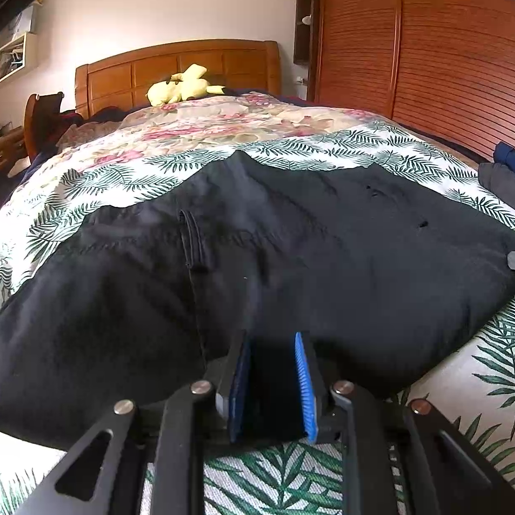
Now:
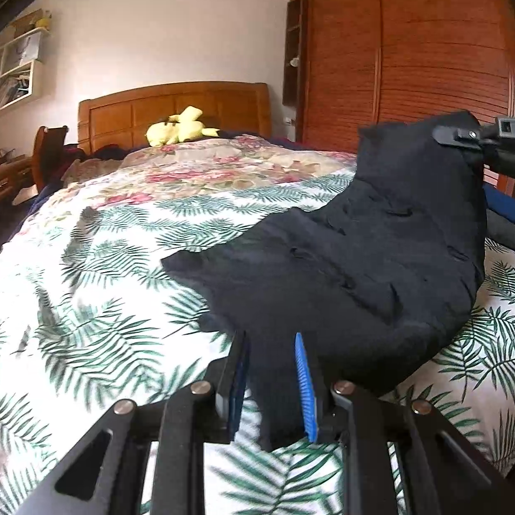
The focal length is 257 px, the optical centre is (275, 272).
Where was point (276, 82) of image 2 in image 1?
[287, 40]
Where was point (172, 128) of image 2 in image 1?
[175, 87]
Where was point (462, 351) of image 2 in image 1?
[514, 363]
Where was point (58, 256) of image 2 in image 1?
[29, 226]
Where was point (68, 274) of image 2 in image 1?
[33, 247]
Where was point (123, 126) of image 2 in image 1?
[122, 87]
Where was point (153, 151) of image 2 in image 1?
[153, 110]
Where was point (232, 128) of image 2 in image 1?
[239, 86]
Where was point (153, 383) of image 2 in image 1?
hidden
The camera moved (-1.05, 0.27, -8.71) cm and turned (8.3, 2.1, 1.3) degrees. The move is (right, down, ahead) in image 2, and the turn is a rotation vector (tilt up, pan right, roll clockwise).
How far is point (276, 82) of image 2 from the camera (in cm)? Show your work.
Match in image 1: (287, 40)
Lens distortion: too large to triangulate
Depth ≈ 172.2 cm
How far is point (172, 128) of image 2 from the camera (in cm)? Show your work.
Match in image 1: (175, 87)
Lens distortion: too large to triangulate
Depth ≈ 137.8 cm
